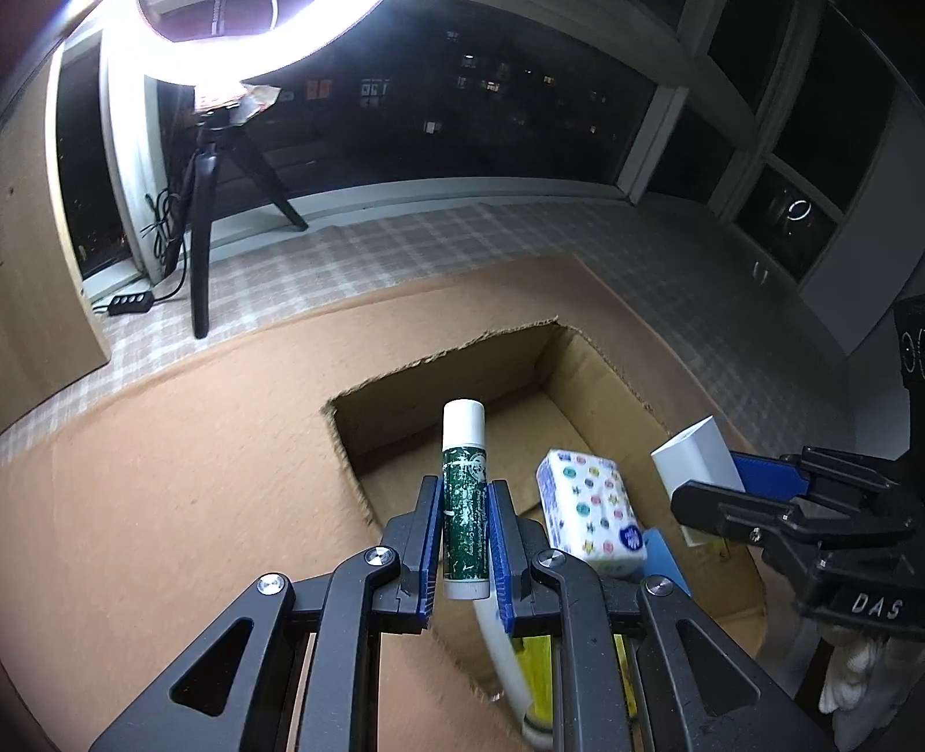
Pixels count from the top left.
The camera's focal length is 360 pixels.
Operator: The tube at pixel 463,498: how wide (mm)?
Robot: I'd say 14 mm.
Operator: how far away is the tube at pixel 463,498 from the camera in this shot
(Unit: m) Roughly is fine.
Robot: Depth: 0.11 m.
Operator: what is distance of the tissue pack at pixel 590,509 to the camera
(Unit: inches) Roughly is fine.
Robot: Looks like 7 in.
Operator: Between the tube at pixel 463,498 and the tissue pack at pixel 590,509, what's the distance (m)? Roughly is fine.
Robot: About 0.10 m.
